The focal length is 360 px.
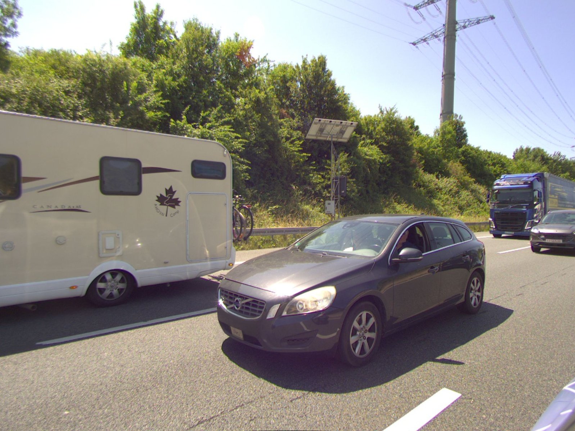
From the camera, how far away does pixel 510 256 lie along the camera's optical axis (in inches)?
475

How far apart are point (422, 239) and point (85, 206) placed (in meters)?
4.87

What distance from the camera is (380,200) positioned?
29238mm

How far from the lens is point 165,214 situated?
6135 mm

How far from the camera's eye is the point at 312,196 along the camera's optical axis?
23951 millimetres

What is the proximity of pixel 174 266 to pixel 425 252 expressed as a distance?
4.10 m

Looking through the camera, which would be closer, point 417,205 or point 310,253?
point 310,253

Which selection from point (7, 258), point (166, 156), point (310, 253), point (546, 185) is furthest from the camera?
point (546, 185)

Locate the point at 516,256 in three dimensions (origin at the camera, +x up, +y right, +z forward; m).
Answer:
(-1.34, 7.68, 11.93)

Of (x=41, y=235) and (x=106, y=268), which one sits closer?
(x=41, y=235)

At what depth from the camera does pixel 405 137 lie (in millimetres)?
34793

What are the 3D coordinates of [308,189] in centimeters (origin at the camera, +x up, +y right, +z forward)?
(168, 140, 2398)

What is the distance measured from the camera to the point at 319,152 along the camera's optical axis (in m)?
28.7

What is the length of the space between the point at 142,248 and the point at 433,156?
44149mm

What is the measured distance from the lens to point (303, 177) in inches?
961

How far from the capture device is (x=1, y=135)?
15.2 ft

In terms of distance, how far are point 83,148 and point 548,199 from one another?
25437 mm

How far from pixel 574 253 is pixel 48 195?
1611 centimetres

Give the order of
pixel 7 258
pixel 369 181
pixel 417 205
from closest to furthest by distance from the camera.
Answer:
pixel 7 258, pixel 369 181, pixel 417 205

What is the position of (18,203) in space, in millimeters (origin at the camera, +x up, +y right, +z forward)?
(149, -3578, 4769)

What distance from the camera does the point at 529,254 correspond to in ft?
41.6

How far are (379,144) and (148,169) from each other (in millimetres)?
33776

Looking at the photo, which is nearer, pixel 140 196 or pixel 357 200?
pixel 140 196
